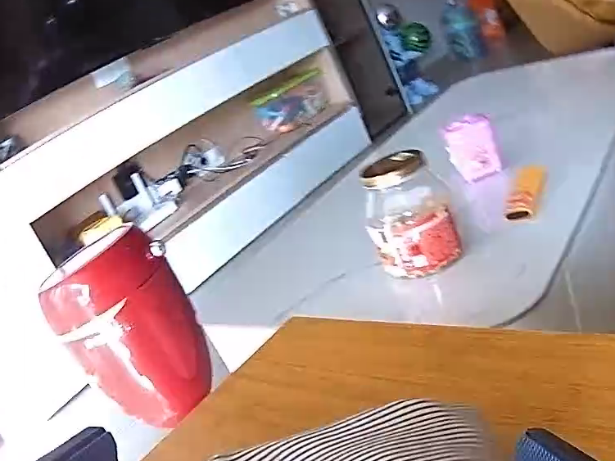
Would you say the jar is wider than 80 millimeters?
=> yes
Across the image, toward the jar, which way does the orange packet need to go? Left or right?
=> left
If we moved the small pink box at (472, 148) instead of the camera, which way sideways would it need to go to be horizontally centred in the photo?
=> left
